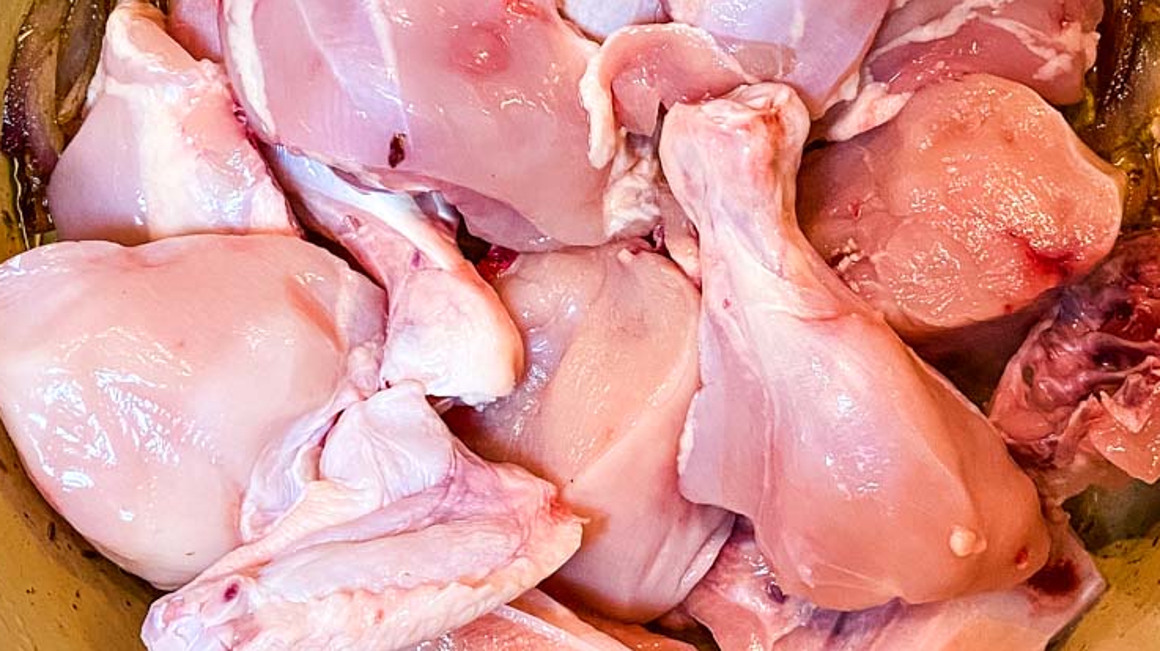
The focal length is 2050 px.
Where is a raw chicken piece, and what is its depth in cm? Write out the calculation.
Position in the image: (828, 393)
Endpoints: (674, 110), (934, 601)
Size in the image = √((934 - 674)² + (601 - 110)²) = 556 px
Actual size ≈ 9.4 cm
Distance = focal length × actual size / size in the image = 2050 × 9.4 / 556 = 34.7 cm
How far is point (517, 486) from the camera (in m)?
0.352
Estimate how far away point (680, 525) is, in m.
0.368
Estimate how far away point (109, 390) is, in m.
0.347
